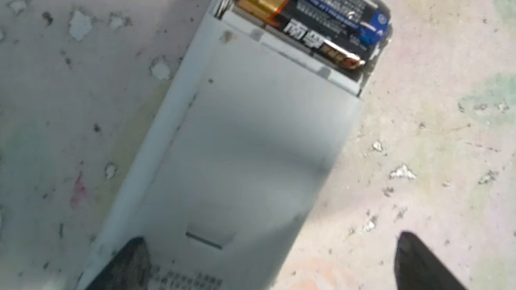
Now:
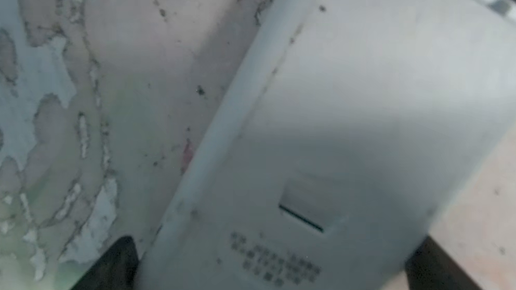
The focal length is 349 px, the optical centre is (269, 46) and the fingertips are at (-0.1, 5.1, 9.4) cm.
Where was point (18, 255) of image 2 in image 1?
out of view
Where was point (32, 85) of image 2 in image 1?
out of view
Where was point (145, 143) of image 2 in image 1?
[36, 177]
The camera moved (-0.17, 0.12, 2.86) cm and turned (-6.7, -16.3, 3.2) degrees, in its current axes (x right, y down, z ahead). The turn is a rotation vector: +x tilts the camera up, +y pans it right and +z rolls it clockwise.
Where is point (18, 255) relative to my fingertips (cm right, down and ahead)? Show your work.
Same point in image 1: out of view, so can't triangulate
Estimated depth ≈ 10.8 cm
Right of the camera ≈ -7.8 cm
Down from the camera ≈ 6.0 cm
From the fingertips = (right, down, depth) - fingertips = (-7.8, 6.0, 10.8) - (-0.1, 5.1, 9.4) = (-7.7, 0.9, 1.4) cm
If I closed now, would that point be between the fingertips? no
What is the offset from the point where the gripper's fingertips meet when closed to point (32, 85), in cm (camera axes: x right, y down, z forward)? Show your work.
Same point in image 1: out of view, so can't triangulate
Estimated depth ≈ 9.4 cm
Right of the camera ≈ -6.4 cm
Down from the camera ≈ 0.9 cm
From the fingertips = (right, down, depth) - fingertips = (-6.4, 0.9, 9.4) - (-0.1, 5.1, 9.4) = (-6.3, -4.2, 0.0) cm
If I closed now, would that point be between the fingertips? no
